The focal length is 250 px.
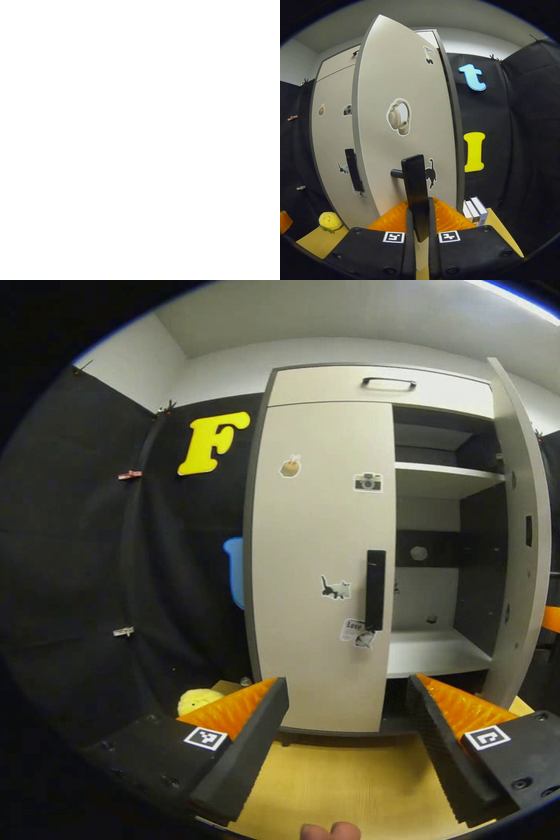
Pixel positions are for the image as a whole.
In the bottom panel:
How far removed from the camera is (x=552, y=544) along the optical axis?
413 mm

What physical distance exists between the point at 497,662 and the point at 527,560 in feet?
0.850

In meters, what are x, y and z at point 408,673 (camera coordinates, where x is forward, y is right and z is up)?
(0.418, 0.251, -0.273)

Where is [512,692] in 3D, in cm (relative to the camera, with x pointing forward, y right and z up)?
(23.6, 39.7, -28.3)

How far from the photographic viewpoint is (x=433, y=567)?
0.631m

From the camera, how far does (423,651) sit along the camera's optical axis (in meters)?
0.499

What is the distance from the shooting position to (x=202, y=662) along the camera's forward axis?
3.147ft

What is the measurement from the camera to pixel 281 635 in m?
0.457

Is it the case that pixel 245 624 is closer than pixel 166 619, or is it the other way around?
pixel 245 624

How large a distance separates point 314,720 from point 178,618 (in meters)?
0.710

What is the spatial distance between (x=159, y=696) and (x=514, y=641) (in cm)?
136.1

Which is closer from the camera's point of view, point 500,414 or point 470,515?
point 500,414

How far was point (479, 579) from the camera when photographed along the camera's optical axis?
46.4 centimetres

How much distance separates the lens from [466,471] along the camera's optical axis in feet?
1.181

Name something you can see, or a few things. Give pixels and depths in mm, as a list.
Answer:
- shoe cabinet (384, 389): 372 mm

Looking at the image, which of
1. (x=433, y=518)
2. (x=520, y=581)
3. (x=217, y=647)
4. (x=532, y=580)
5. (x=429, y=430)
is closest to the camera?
(x=532, y=580)

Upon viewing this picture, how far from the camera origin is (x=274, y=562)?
447 millimetres

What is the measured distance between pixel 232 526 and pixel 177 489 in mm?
318
